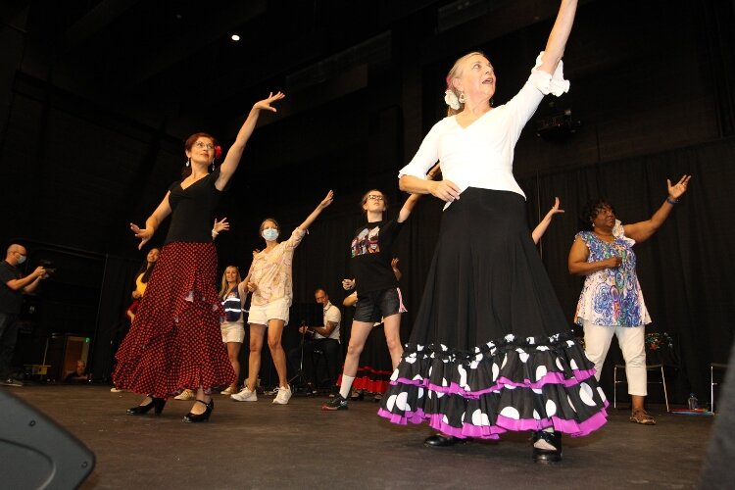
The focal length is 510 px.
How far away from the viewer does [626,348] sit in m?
3.56

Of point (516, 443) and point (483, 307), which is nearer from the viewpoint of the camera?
point (483, 307)

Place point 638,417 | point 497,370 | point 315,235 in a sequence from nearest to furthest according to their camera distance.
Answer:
point 497,370 < point 638,417 < point 315,235

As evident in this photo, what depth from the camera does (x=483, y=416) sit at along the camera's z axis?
1755mm

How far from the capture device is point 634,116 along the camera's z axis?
6875mm

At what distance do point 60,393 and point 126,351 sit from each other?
3118 millimetres

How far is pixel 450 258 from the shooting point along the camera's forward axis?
2.04 m

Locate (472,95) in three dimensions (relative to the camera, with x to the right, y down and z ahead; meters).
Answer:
(0.45, -0.64, 2.19)

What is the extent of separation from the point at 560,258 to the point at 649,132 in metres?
1.99

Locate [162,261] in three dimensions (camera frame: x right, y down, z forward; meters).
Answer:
(-1.23, 0.10, 3.06)

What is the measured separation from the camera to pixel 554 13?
280 inches

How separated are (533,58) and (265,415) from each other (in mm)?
6720

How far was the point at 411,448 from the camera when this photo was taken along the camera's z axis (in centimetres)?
199

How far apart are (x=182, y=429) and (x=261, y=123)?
30.5 ft

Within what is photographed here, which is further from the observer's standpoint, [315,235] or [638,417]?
[315,235]

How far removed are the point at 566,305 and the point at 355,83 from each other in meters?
5.15

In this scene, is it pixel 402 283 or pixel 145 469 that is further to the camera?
pixel 402 283

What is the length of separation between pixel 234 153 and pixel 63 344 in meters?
7.42

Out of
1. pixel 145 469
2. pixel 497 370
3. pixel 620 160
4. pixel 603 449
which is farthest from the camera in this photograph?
pixel 620 160

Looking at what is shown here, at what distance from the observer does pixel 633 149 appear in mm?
6828

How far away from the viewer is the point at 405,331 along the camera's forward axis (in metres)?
8.44

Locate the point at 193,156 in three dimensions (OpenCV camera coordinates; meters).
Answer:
(-1.09, -0.56, 3.21)

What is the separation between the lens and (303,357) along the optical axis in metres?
7.30
